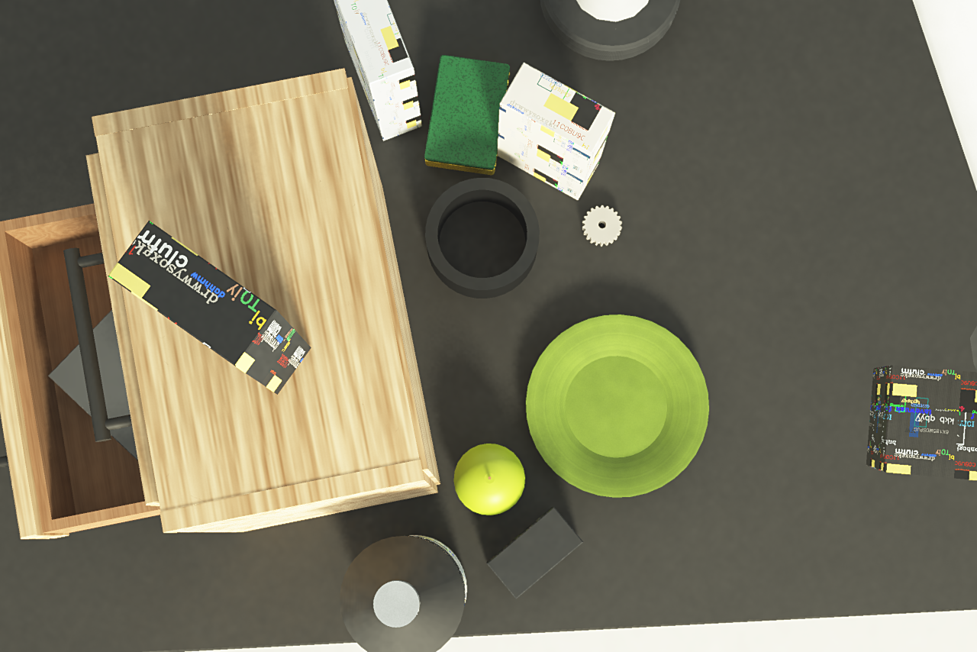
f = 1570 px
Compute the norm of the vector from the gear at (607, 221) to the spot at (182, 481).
approx. 0.50 m

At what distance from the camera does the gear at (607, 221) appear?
approx. 1.37 m

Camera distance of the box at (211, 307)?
approx. 0.85 m

